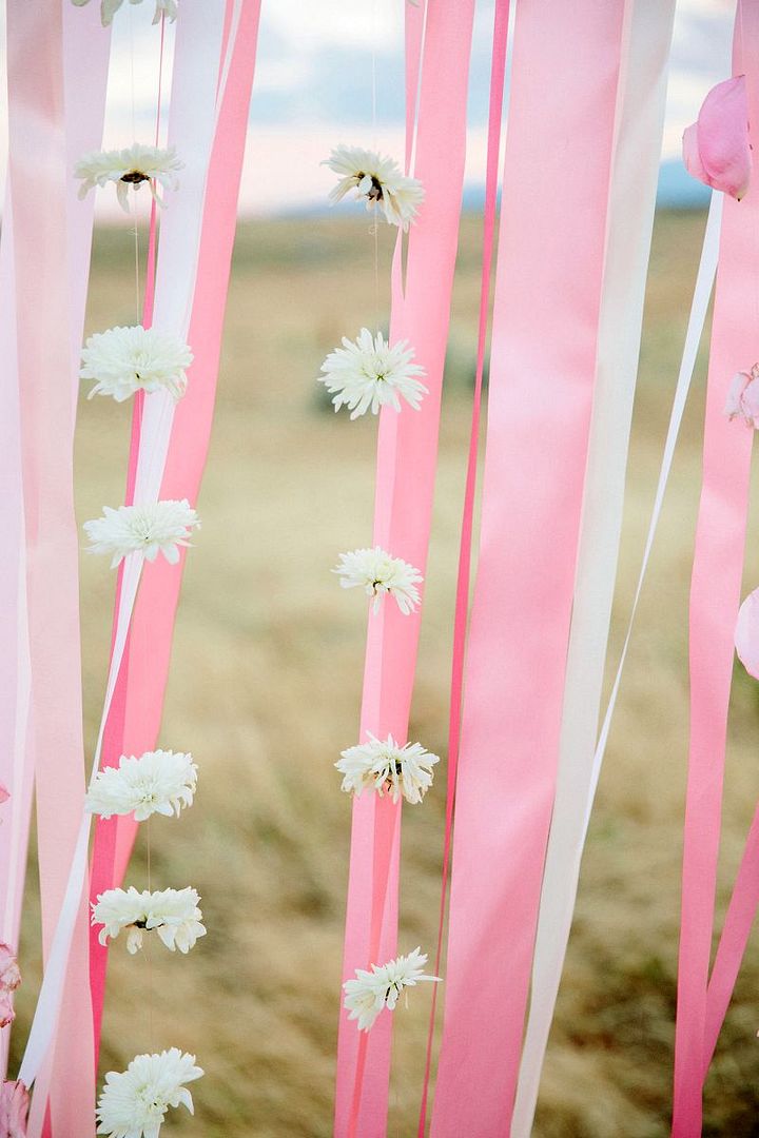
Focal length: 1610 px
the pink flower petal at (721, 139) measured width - 3.3 cm
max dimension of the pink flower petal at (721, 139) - 5.6 cm
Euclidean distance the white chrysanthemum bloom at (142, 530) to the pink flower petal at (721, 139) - 35.1 cm
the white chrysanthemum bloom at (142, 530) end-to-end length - 5.3 cm
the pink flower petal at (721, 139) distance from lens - 81.1 cm
